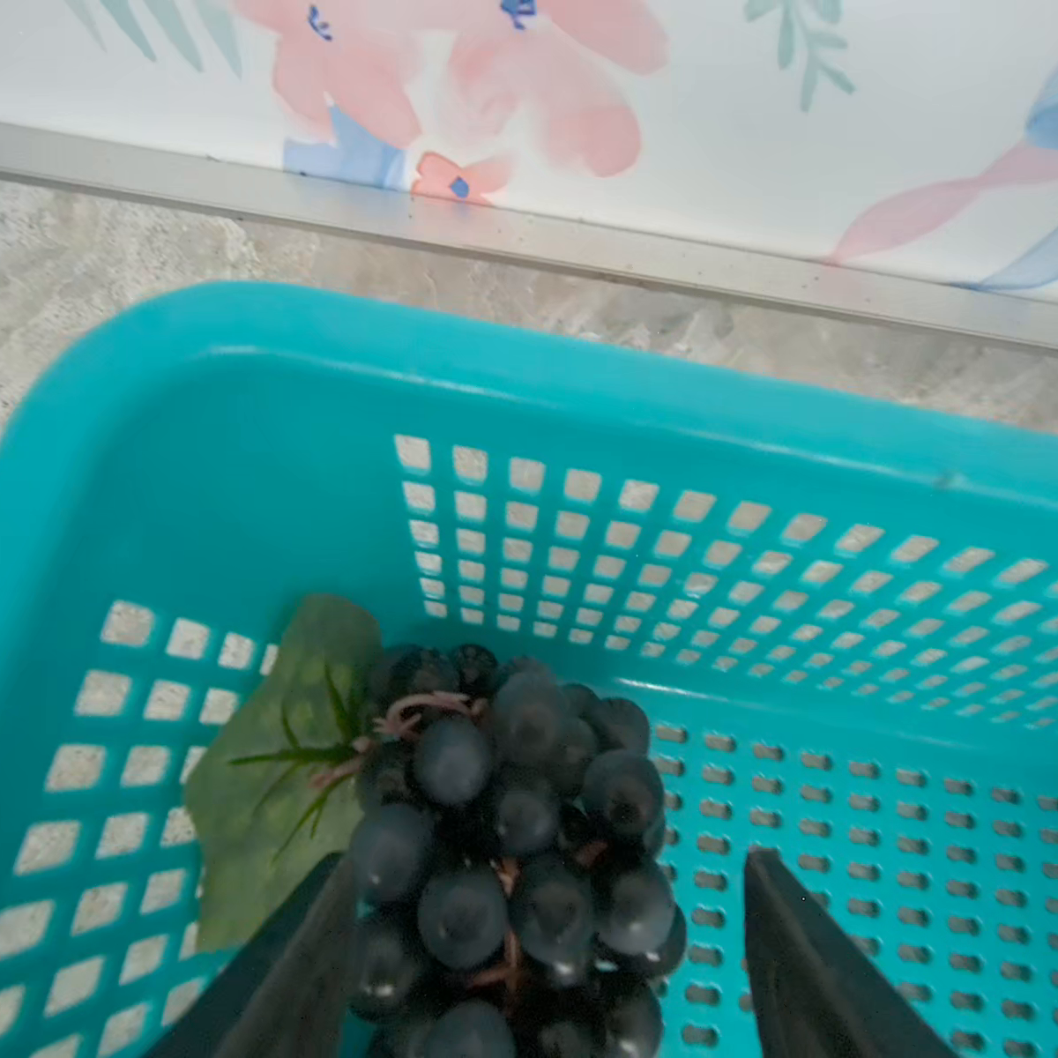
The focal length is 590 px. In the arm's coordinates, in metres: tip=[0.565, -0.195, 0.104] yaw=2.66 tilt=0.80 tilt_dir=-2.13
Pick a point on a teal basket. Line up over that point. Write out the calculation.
Teal basket: pixel (1026, 674)
Spot straight below the gripper: (541, 846)
Offset right in the image: about 0.120 m
Offset up in the image: about 0.034 m
Image right, in the arm's axes = (cos(yaw), sin(yaw)) = (cos(2.66), sin(2.66)) = (-0.886, 0.463)
Image up, in the arm's axes = (-sin(yaw), cos(yaw)) = (-0.463, -0.886)
Move = offset right * image right + offset up * image up = 0.120 * (-0.886, 0.463) + 0.034 * (-0.463, -0.886) = (-0.122, 0.025) m
New position = tip + move = (0.565, -0.195) + (-0.122, 0.025) = (0.443, -0.170) m
Distance to move = sqrt((-0.122)^2 + 0.025^2) = 0.125 m
Lined up before moving (within 0.02 m)? 0.125 >= 0.02, so no
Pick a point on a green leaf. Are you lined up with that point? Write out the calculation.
Green leaf: pixel (250, 806)
Spot straight below the gripper: (541, 846)
Offset right in the image: about -0.064 m
Offset up in the image: about 0.007 m
Image right, in the arm's axes = (cos(yaw), sin(yaw)) = (cos(2.66), sin(2.66)) = (-0.886, 0.463)
Image up, in the arm's axes = (-sin(yaw), cos(yaw)) = (-0.463, -0.886)
Move = offset right * image right + offset up * image up = -0.064 * (-0.886, 0.463) + 0.007 * (-0.463, -0.886) = (0.053, -0.036) m
New position = tip + move = (0.565, -0.195) + (0.053, -0.036) = (0.618, -0.231) m
Distance to move = sqrt(0.053^2 + (-0.036)^2) = 0.064 m
Lined up (within 0.02 m)? 0.064 >= 0.02, so no
